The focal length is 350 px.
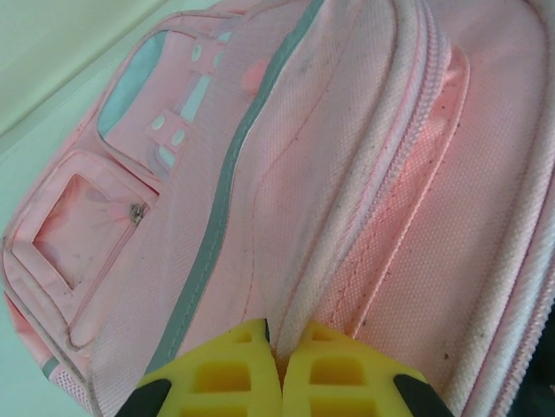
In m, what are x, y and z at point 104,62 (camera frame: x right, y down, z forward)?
(-0.207, -0.174, 0.413)

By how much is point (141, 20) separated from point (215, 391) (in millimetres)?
463

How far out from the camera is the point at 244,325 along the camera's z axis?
8.4 cm

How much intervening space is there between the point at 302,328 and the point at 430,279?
35mm

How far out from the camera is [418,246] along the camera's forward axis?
0.089m

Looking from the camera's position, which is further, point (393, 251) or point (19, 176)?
point (19, 176)

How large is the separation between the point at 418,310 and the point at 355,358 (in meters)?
0.025

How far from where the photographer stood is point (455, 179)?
0.092 m

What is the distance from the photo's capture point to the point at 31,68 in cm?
39.2

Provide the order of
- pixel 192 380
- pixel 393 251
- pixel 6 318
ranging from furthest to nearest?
pixel 6 318, pixel 393 251, pixel 192 380

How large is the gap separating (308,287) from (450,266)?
37 millimetres

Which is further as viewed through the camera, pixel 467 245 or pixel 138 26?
pixel 138 26

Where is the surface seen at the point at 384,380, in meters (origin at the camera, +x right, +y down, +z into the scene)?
(0.019, 0.030, 0.061)

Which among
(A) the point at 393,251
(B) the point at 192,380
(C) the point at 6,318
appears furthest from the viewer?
(C) the point at 6,318

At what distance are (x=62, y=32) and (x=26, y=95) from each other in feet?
0.295

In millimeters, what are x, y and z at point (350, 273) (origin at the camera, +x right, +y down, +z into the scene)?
(18, 16, 85)

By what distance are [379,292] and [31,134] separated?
0.466 m

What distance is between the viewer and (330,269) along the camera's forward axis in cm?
7.7

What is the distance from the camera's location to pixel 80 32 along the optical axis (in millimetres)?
396

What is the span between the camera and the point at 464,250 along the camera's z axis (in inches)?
3.36

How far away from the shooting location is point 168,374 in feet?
0.210

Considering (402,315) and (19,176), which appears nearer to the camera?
(402,315)

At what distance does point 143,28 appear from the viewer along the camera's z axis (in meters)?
0.413
